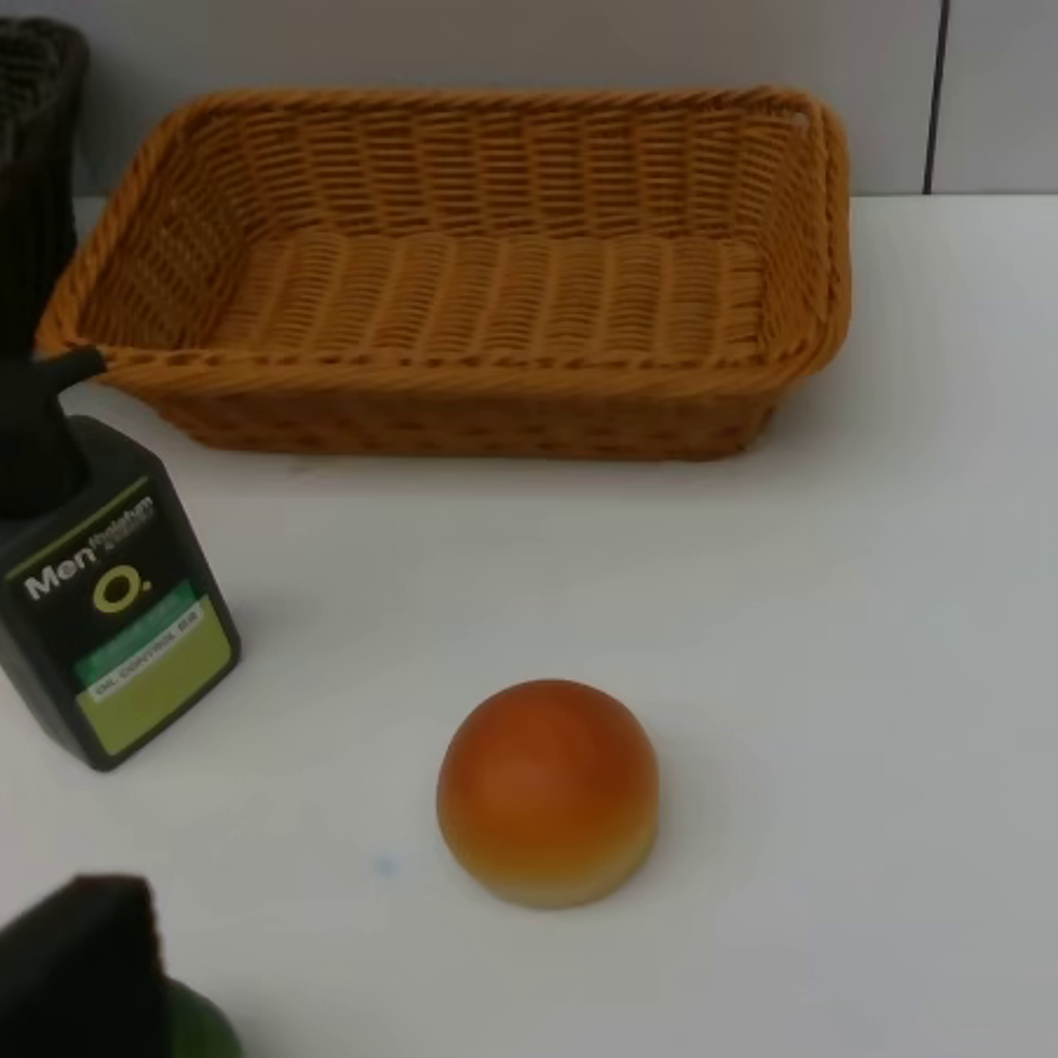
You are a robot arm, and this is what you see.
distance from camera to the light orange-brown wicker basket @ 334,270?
0.652m
